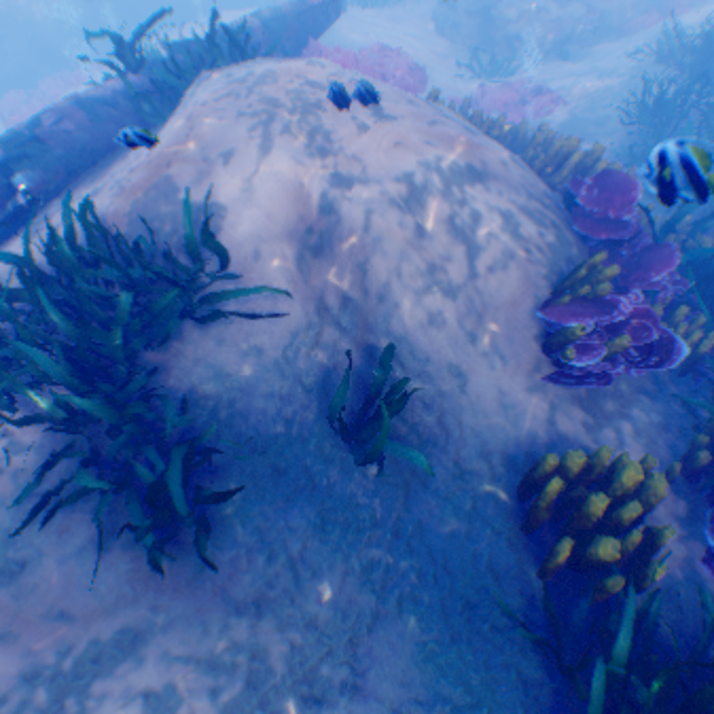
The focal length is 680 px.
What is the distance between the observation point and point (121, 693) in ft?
14.6

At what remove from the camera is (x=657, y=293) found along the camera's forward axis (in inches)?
298

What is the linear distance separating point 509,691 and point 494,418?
2.28 metres

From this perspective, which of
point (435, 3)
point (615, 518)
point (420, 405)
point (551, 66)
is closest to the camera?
point (615, 518)

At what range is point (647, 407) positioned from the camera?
274 inches

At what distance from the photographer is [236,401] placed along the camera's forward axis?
601cm

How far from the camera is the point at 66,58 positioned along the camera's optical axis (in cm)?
2634

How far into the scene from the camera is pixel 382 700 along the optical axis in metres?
4.75

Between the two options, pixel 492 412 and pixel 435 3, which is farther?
pixel 435 3

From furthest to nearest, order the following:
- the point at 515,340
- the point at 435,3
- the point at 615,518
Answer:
the point at 435,3, the point at 515,340, the point at 615,518

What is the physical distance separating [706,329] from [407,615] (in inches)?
183

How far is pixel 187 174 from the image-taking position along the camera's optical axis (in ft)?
22.1

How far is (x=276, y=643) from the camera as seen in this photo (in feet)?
16.2

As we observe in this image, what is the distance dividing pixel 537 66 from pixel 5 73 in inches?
759

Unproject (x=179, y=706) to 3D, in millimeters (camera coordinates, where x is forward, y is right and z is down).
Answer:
(4477, -1191, 2349)

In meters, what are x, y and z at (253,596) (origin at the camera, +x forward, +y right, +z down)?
(5.16, -0.80, 1.85)

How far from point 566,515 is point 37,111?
20.9m

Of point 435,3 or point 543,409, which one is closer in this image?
point 543,409

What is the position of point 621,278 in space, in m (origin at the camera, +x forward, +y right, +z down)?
(7.47, 2.90, -0.85)

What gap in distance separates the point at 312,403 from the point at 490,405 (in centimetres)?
163

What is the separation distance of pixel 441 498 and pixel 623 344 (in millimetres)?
2214

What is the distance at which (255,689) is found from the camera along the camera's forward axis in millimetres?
4668

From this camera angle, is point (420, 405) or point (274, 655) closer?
point (274, 655)
